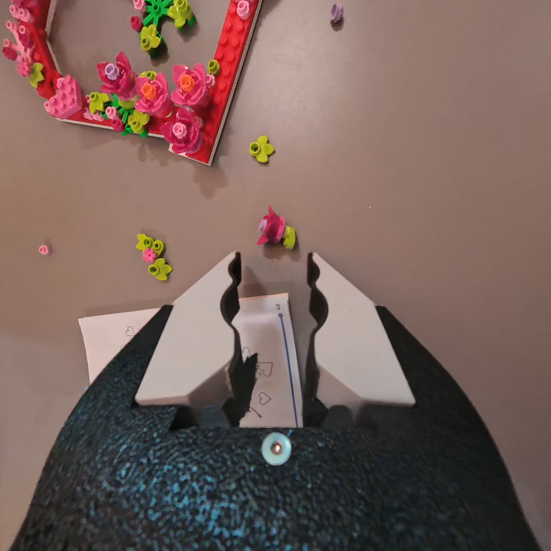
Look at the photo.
Along the camera's viewing axis, the surface at (447, 270) is 141 millimeters out.
Comparing how far the surface at (473, 51) and the surface at (1, 80) are from the camera, the farther is the surface at (1, 80).
In the comparison between the surface at (21, 521) and the surface at (48, 280), the closer to the camera is the surface at (48, 280).
The surface at (236, 222) has a depth from the camera of 164 millimeters.
